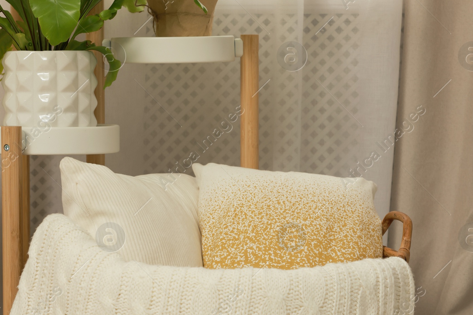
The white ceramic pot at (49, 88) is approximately 0.15m in width.
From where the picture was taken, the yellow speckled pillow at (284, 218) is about 1.62m away.
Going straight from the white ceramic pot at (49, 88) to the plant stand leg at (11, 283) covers 0.33m.
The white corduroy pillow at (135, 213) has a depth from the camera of 1.62m.
